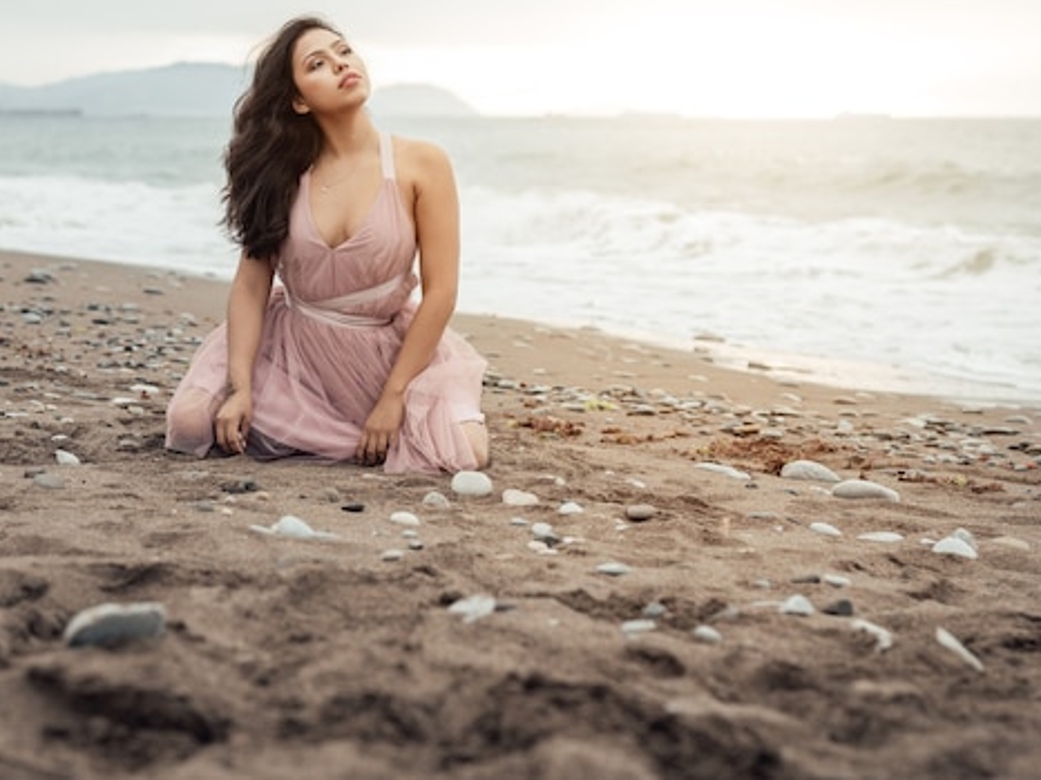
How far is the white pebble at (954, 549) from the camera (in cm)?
375.2
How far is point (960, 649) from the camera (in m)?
2.775
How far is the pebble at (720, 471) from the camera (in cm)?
492.2
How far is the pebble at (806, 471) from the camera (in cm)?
496.1
